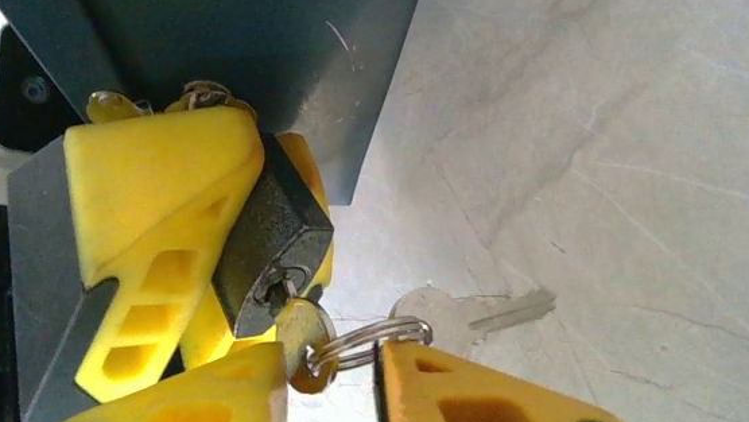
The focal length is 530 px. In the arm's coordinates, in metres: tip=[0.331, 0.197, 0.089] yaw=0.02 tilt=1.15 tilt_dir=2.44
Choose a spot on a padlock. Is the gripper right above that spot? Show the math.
Padlock: at (283, 236)
Spot straight below the gripper: (332, 370)
Error right in the image ≈ -0.002 m
Error up in the image ≈ 0.024 m
Image right, in the arm's axes = (cos(yaw), sin(yaw)) = (cos(0.02), sin(0.02)) = (1.000, 0.020)
Image up, in the arm's axes = (-sin(yaw), cos(yaw)) = (-0.020, 1.000)
Move = error right · image right + error up · image up = -0.002 · (1.000, 0.020) + 0.024 · (-0.020, 1.000) = (-0.002, 0.024) m
Target = tip + move = (0.331, 0.197) + (-0.002, 0.024) = (0.329, 0.221) m
Length of the move = √((-0.002)² + 0.024²) = 0.024 m
Lined up (within 0.02 m)? 0.024 ≥ 0.02, so no
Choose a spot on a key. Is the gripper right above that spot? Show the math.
Key: at (301, 332)
Spot straight below the gripper: (332, 370)
Error right in the image ≈ -0.003 m
Error up in the image ≈ 0.007 m
Image right, in the arm's axes = (cos(yaw), sin(yaw)) = (cos(0.02), sin(0.02)) = (1.000, 0.020)
Image up, in the arm's axes = (-sin(yaw), cos(yaw)) = (-0.020, 1.000)
Move = error right · image right + error up · image up = -0.003 · (1.000, 0.020) + 0.007 · (-0.020, 1.000) = (-0.003, 0.007) m
Target = tip + move = (0.331, 0.197) + (-0.003, 0.007) = (0.328, 0.204) m
Length of the move = √((-0.003)² + 0.007²) = 0.008 m
Lined up (within 0.02 m)? 0.008 < 0.02, so yes
